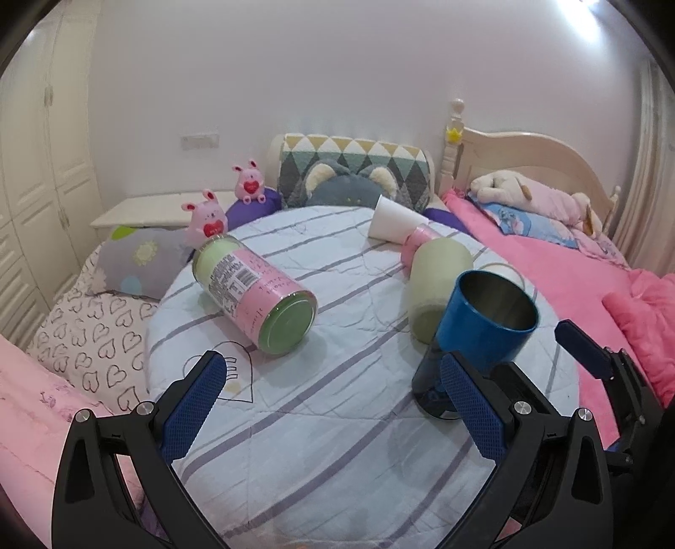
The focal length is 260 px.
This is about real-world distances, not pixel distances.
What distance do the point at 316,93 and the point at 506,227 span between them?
1030 mm

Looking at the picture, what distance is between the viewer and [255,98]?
1.00 m

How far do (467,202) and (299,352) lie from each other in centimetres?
122.6

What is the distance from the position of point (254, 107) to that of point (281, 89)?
0.511 ft

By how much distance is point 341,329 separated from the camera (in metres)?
0.26

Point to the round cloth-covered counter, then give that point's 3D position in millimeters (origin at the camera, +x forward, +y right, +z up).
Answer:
(338, 422), at (174, 4, -109)

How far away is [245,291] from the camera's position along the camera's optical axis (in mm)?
203

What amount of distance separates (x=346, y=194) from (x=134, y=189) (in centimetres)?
140.9

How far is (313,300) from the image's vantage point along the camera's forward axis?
22.4 cm

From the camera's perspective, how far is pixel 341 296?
297 mm

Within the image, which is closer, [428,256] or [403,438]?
[403,438]

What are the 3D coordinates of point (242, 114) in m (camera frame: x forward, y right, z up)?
(1.050, -0.445, 0.802)

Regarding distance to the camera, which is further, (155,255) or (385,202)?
(155,255)

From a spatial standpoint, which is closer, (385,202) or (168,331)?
(168,331)

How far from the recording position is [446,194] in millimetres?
1181

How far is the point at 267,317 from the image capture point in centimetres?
18.8

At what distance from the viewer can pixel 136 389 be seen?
53.8cm

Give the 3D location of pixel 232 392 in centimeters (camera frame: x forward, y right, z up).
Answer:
(18.3, -8.0, -9.3)
